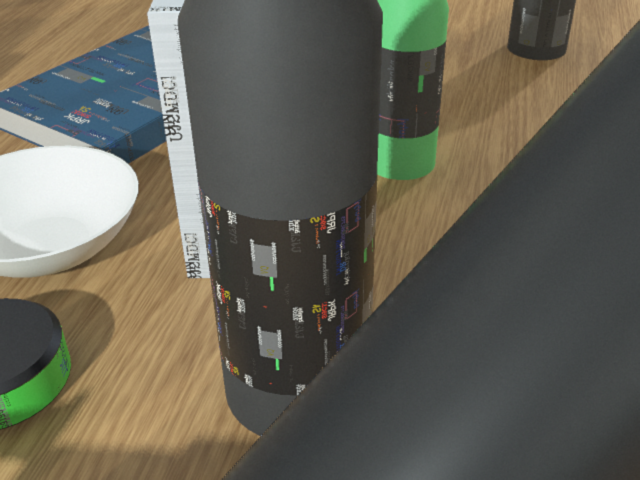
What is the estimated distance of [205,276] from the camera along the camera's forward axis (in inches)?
21.75

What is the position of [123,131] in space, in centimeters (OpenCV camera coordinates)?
(-17.1, -9.4, 67.2)

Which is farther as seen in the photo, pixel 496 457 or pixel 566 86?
pixel 566 86

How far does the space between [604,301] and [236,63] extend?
8.06 inches

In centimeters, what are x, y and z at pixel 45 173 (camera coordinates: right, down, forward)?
(-22.1, -5.3, 62.1)

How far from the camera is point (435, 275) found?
150 millimetres

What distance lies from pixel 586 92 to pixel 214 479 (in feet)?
1.070

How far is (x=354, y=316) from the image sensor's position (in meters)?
0.398

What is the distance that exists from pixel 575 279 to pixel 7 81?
2.622 feet

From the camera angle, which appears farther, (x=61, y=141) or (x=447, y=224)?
(x=61, y=141)

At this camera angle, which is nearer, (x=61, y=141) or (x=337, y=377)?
(x=337, y=377)

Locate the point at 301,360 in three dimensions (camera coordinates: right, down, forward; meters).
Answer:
(-0.010, 0.062, 0.398)

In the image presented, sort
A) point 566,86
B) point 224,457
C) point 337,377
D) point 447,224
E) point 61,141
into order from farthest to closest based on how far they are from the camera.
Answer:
point 566,86
point 61,141
point 447,224
point 224,457
point 337,377

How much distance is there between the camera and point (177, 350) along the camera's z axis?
49.7 cm

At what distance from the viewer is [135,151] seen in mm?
683

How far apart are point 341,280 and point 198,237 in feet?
0.601

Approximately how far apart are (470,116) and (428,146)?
0.394 ft

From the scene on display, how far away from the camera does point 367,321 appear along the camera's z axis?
0.164 meters

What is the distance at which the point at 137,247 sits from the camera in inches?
23.00

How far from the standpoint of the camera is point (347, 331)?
400mm

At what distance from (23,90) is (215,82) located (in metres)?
0.496

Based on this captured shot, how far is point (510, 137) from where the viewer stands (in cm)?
70.9

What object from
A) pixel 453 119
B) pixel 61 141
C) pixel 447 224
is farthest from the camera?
pixel 453 119
